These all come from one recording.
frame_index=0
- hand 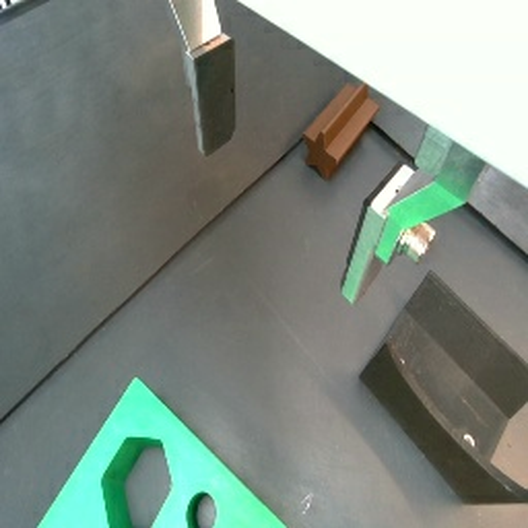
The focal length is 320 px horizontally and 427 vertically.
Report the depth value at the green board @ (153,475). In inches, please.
11.3
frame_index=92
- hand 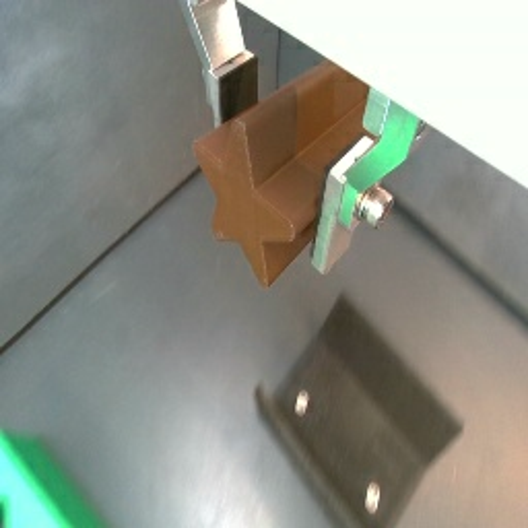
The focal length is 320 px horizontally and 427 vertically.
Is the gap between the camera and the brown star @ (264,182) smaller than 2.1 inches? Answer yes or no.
no
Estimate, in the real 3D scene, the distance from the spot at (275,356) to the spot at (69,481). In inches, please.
7.7
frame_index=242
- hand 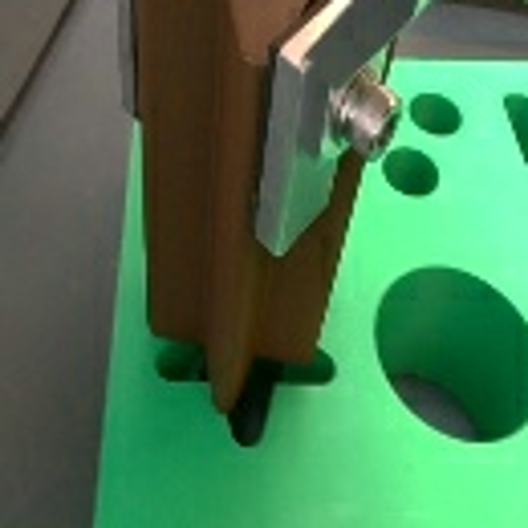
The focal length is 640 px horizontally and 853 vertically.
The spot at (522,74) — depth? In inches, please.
11.6
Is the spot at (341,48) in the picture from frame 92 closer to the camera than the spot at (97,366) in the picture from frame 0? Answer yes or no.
yes
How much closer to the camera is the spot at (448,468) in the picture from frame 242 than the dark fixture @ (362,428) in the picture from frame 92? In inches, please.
3.2
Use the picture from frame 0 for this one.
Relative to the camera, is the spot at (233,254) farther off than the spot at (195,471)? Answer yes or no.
yes
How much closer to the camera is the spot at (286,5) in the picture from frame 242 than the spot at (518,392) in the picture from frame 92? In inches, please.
6.0
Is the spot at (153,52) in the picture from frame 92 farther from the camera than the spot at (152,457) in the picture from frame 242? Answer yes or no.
yes
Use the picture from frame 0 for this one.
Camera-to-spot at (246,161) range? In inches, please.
15.6
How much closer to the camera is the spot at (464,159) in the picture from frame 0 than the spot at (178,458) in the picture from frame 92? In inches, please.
7.7
